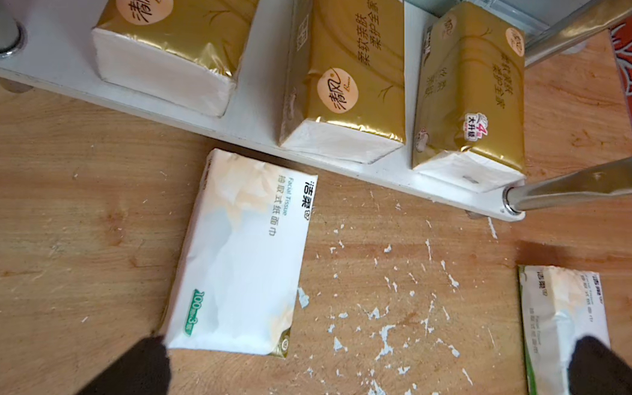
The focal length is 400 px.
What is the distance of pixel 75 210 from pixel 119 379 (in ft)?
0.936

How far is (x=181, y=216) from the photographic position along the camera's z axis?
365 mm

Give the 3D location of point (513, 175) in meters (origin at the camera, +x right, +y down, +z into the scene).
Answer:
(0.178, -0.019, 0.346)

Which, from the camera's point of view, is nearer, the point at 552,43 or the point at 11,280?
the point at 11,280

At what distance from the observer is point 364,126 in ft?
0.937

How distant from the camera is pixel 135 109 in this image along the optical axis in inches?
12.02

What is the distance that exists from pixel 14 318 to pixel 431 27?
1.369 ft

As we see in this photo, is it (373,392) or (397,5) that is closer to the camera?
(397,5)

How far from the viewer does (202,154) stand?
1.241ft

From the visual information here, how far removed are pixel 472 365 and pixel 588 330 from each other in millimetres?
137

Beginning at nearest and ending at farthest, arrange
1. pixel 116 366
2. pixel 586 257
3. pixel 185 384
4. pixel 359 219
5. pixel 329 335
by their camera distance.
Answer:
pixel 116 366
pixel 185 384
pixel 329 335
pixel 359 219
pixel 586 257

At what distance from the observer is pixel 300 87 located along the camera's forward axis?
0.957ft

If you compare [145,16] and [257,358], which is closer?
[145,16]

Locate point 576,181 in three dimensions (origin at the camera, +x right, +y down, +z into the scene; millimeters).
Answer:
(242, -14, 351)

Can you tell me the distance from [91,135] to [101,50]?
113 mm

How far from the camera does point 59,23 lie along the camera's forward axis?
0.290 m

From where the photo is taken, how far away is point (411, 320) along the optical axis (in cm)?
43.0

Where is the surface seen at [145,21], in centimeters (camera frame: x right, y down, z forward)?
(-9.8, -9.7, 23.6)

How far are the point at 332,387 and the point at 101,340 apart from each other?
190 mm

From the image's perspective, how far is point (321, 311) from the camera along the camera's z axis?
397mm

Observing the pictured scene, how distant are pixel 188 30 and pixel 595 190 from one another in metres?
0.349

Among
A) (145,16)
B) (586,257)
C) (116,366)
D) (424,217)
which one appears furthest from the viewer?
(586,257)

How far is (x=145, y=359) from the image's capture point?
0.101 metres
